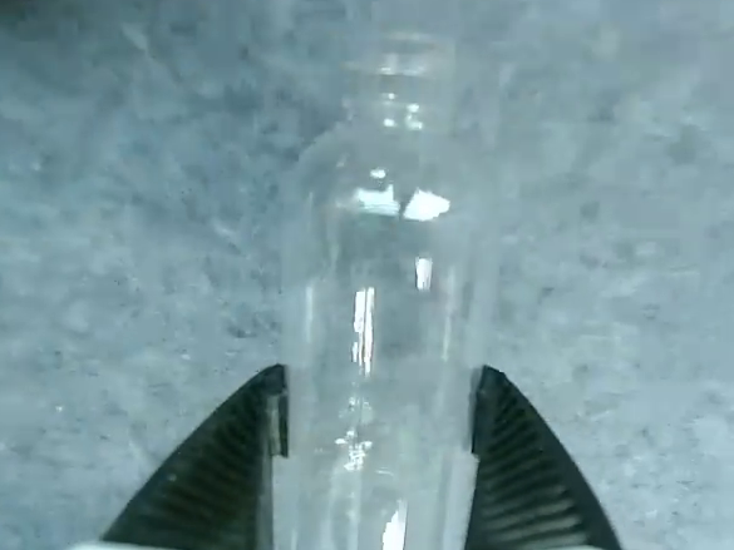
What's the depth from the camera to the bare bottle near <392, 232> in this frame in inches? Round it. 5 inches.
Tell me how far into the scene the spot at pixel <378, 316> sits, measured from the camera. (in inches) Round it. 5 inches.
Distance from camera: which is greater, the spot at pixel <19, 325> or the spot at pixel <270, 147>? The spot at pixel <19, 325>.
